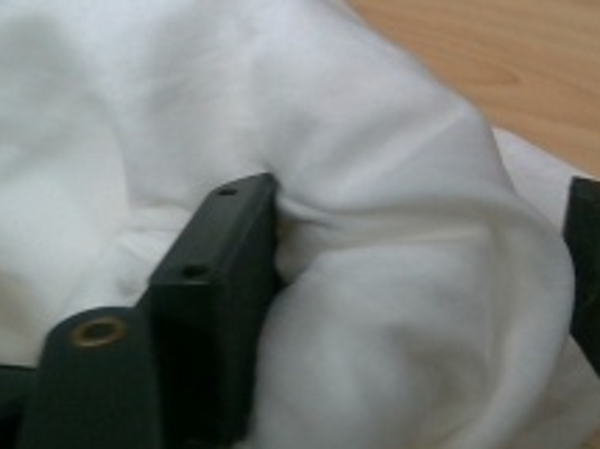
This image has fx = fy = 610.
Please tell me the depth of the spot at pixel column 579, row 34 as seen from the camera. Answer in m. 0.209 m
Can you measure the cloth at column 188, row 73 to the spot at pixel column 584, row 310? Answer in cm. 7.5 cm
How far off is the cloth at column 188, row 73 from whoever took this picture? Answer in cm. 10.4 cm
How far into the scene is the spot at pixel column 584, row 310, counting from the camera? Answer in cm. 9.0 cm
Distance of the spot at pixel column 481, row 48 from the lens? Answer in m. 0.216 m
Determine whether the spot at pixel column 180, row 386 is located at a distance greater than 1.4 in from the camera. yes
